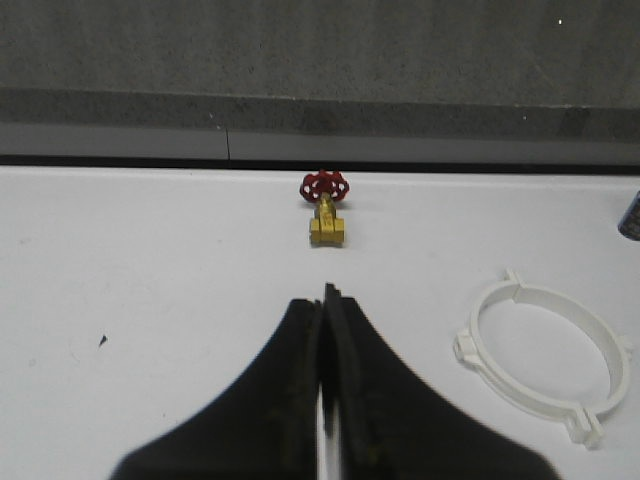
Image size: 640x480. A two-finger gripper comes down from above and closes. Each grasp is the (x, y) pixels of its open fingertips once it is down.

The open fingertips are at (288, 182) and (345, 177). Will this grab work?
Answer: No

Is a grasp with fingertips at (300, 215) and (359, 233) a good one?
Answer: Yes

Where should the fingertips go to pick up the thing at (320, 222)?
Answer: [[296, 219], [348, 206]]

